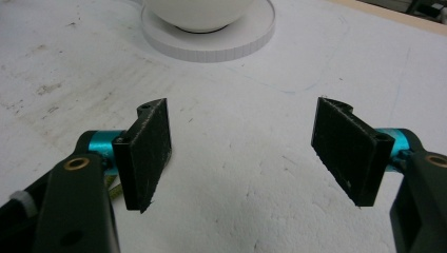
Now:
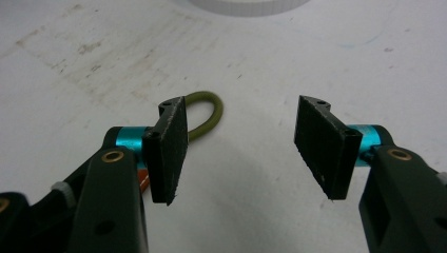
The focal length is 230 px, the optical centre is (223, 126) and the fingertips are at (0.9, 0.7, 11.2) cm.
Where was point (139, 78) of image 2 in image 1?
[95, 120]
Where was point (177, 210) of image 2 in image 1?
out of view
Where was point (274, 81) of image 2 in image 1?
[222, 125]
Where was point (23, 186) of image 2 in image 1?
out of view
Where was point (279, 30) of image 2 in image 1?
[231, 75]
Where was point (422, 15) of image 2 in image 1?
[352, 66]
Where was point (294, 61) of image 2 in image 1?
[241, 106]
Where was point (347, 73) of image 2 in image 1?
[287, 118]
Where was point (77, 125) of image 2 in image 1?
[26, 169]
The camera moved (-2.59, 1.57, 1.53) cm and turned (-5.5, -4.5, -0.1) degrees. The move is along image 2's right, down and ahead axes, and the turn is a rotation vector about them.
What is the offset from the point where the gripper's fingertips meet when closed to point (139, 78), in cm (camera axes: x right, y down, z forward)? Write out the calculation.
Match in image 1: (95, 120)
Lens distortion: small
Corrected for the turn = (95, 120) rotated by (5.5, 4.5, 0.1) degrees = (117, 98)
Shift in x = 117 - 139 = -22 px
Pixels from centre = 117 - 223 = -106 px
Depth = (focal length × move right - pixels from centre × move ahead) / shift = (230 × (-2.59) - (-106) × 1.53) / (-22) = (-595.7 - (-162.18)) / (-22) = -433.52 / (-22) = 19.7 cm
Right of the camera = (x - centre x) × depth / focal length = (139 - 223) × 19.7 / 230 = -7.2 cm
Down from the camera = (y - centre y) × depth / focal length = (78 - 126) × 19.7 / 230 = -4.1 cm
From the fingertips = (right, down, depth) - fingertips = (-7.2, -4.1, 19.7) - (0.9, 0.7, 11.2) = (-8.1, -4.8, 8.5) cm
Between the fingers? no
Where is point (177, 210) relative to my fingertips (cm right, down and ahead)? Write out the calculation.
Match in image 1: out of view, so can't triangulate
Estimated depth ≈ 13.6 cm
Right of the camera = (x - centre x) × depth / focal length = (177 - 223) × 13.6 / 230 = -2.7 cm
Down from the camera = (y - centre y) × depth / focal length = (210 - 126) × 13.6 / 230 = 5.0 cm
From the fingertips = (right, down, depth) - fingertips = (-2.7, 5.0, 13.6) - (0.9, 0.7, 11.2) = (-3.6, 4.3, 2.4) cm
Between the fingers? no
